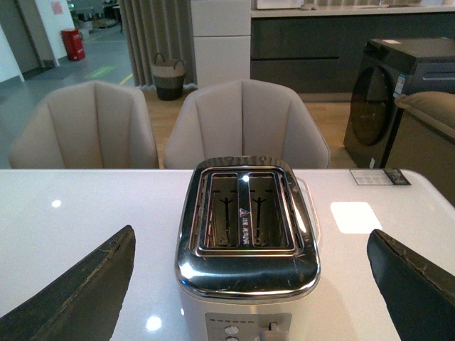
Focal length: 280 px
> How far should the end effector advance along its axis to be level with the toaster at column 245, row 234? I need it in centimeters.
Around 16 centimeters.
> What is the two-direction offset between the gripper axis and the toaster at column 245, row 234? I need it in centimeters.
1 centimeter right / 15 centimeters down.
